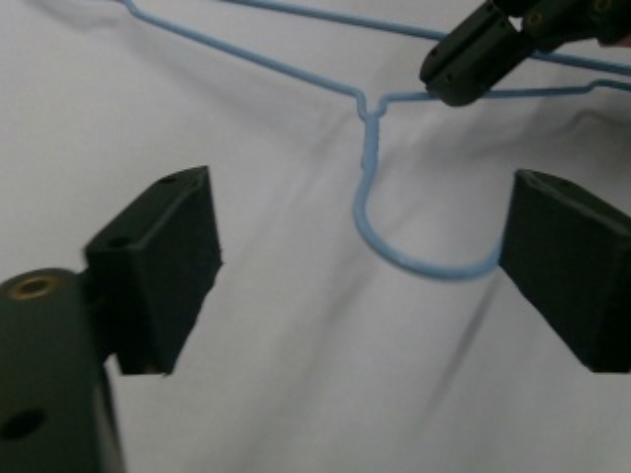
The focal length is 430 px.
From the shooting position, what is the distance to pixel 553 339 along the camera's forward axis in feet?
0.582

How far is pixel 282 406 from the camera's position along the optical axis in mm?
157

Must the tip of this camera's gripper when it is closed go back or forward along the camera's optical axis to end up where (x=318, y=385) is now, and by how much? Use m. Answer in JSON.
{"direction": "forward", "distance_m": 0.054}

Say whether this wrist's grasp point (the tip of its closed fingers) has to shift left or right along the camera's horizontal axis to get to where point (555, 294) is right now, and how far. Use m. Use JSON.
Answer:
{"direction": "right", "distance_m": 0.043}

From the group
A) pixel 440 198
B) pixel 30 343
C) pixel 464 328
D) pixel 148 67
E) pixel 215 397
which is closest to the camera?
pixel 30 343

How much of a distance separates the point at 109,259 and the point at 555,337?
177 mm

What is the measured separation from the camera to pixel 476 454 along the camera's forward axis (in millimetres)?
154

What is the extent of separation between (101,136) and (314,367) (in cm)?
14.5

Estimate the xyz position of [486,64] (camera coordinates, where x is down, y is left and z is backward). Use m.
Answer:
(-0.072, -0.071, -0.173)

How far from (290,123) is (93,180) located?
9.5cm

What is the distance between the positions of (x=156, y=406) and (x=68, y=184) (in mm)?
105

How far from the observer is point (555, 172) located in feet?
0.722

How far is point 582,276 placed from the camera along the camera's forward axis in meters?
0.083

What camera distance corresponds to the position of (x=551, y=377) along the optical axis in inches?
6.69

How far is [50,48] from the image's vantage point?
22.8 cm

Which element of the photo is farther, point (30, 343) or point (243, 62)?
point (243, 62)

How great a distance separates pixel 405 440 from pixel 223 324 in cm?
8.1

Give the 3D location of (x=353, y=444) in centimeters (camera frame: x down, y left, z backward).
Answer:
(7.5, -1.4, -15.3)

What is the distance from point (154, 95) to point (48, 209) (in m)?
0.076

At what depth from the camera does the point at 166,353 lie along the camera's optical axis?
8.3 centimetres

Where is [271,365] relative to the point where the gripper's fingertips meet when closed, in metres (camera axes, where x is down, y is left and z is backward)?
(0.054, 0.027, -0.056)

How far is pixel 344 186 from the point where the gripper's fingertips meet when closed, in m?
0.099

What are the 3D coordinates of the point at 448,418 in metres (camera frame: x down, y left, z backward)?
(0.069, -0.051, -0.159)

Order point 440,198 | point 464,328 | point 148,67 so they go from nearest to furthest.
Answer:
1. point 464,328
2. point 440,198
3. point 148,67

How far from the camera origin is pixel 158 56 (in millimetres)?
232

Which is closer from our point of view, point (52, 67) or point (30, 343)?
point (30, 343)
